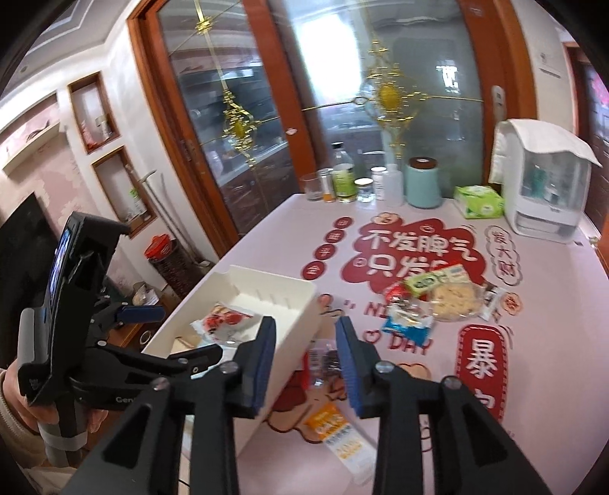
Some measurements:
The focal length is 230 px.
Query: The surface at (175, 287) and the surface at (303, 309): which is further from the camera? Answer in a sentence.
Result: Of the two, the surface at (175, 287) and the surface at (303, 309), the farther is the surface at (175, 287).
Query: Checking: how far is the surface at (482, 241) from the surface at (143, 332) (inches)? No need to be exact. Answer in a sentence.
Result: From the surface at (482, 241) to the surface at (143, 332) it is 64 in.
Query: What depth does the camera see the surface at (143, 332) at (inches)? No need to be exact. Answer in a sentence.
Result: Seen from the camera, the surface at (143, 332) lies at a depth of 44 in.
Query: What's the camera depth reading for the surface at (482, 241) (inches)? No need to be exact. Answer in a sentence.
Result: Along the camera's viewing axis, the surface at (482, 241) is 18 in out.
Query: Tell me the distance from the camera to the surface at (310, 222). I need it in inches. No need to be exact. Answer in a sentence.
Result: The distance from the camera to the surface at (310, 222) is 28 in.
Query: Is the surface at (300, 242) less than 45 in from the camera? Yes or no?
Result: Yes.
